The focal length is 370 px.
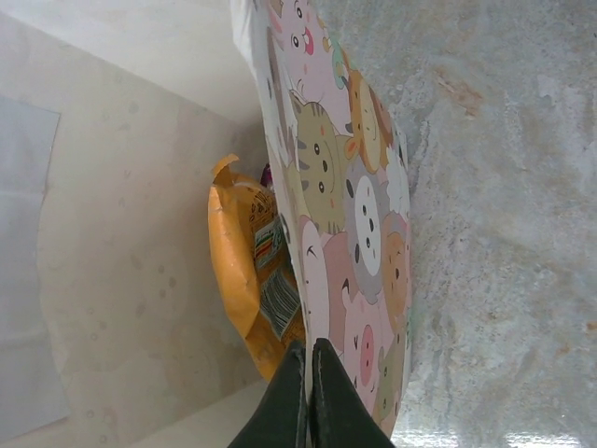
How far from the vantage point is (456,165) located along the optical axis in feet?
0.980

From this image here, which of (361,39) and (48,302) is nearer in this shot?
(48,302)

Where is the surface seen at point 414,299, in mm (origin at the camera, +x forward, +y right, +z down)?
(308, 95, 63)

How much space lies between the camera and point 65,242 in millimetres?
181

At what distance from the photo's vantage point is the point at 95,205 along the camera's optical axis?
194mm

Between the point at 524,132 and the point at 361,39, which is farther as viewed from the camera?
the point at 361,39

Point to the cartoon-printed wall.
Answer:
(359, 215)

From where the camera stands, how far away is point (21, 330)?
6.11 inches

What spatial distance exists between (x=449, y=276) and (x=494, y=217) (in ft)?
0.192

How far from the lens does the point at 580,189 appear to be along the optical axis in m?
0.262

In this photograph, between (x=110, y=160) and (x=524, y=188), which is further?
(x=524, y=188)

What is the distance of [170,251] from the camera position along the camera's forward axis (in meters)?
0.226

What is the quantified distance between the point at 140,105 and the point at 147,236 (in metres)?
0.075

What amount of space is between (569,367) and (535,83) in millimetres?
212

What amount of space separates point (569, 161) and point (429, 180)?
99 mm

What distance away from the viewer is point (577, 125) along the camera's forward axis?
0.264m

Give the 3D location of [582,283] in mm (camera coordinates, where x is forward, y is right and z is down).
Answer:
(259, 202, 42)

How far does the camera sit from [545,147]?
0.273 metres
